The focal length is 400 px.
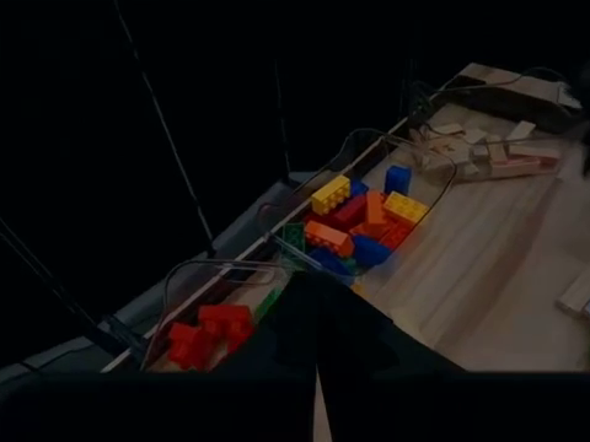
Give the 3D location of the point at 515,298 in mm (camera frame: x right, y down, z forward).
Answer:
(286, 101, 523)

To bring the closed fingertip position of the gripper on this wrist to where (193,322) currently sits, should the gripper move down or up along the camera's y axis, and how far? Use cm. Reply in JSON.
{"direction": "down", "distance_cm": 11.2}

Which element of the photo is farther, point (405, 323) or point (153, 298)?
point (153, 298)

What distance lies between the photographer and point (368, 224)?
561 mm

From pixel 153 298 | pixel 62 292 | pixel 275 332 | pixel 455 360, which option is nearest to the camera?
pixel 275 332

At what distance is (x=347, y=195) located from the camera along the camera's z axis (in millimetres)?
620

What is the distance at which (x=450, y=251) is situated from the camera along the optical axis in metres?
0.58

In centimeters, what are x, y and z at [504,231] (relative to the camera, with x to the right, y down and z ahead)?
(31.2, 1.6, 60.2)

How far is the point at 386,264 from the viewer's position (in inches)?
22.29

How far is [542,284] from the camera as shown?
0.54 m

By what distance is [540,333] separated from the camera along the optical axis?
0.49 metres

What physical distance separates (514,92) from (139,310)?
1435 millimetres

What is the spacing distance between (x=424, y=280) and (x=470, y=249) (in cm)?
9.0

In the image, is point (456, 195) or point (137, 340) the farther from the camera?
point (456, 195)

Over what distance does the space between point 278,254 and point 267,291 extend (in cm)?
5.3

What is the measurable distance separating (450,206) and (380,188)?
11.4cm

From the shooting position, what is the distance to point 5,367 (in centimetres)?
134.9

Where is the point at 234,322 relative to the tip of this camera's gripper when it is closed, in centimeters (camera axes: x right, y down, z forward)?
(-8.1, 10.4, 37.5)

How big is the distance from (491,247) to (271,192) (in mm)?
1524

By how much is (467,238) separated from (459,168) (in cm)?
13.9

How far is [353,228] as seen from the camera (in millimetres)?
585

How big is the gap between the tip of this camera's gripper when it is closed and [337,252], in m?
0.42

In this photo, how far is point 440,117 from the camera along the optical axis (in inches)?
32.37

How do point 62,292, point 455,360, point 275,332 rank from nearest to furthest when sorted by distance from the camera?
point 275,332 → point 455,360 → point 62,292

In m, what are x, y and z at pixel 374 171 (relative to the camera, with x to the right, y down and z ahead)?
(0.137, -0.086, 0.696)

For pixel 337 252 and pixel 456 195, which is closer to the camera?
pixel 337 252

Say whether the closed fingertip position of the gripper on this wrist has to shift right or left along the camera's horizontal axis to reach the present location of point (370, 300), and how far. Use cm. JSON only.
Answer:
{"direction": "right", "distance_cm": 9.5}
